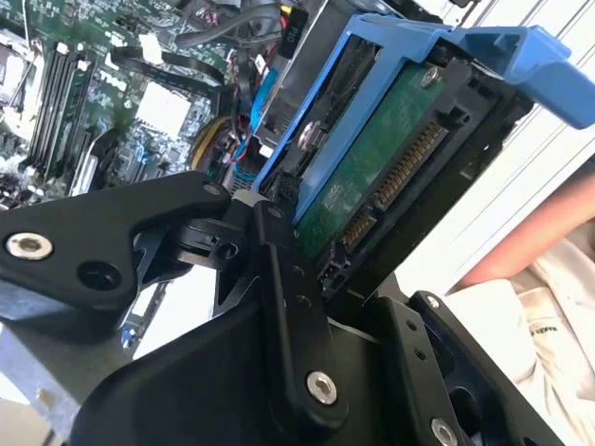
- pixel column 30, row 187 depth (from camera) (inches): 17
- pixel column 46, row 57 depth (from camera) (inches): 14
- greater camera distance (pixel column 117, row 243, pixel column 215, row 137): pixel column 215, row 137
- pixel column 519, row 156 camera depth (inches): 17
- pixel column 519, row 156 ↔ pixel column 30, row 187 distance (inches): 23
